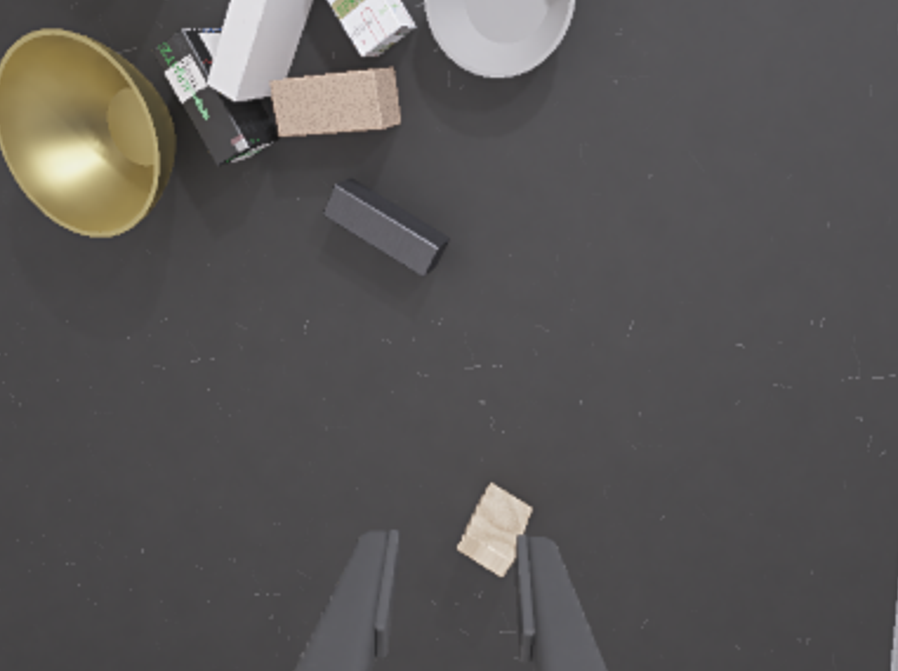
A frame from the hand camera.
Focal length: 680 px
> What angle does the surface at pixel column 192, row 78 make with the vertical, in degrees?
89 deg
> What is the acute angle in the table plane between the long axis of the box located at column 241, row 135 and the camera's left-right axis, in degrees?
61 deg
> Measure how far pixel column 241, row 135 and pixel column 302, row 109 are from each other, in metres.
0.045 m
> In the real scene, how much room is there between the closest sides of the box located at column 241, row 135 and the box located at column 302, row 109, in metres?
0.019 m
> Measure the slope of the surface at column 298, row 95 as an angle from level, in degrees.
0 deg
